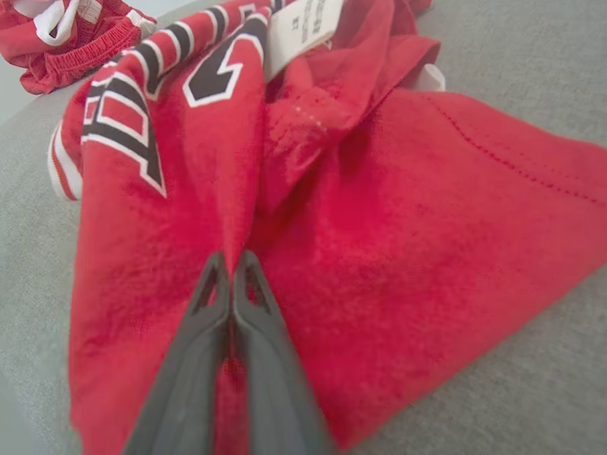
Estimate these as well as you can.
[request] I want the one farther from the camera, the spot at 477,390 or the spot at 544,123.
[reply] spot at 544,123
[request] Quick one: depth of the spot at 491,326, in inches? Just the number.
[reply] 4.1
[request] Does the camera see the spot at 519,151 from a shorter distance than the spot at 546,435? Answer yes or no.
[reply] no
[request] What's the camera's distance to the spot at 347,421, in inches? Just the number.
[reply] 3.7
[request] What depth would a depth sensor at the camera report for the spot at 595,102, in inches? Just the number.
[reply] 5.7
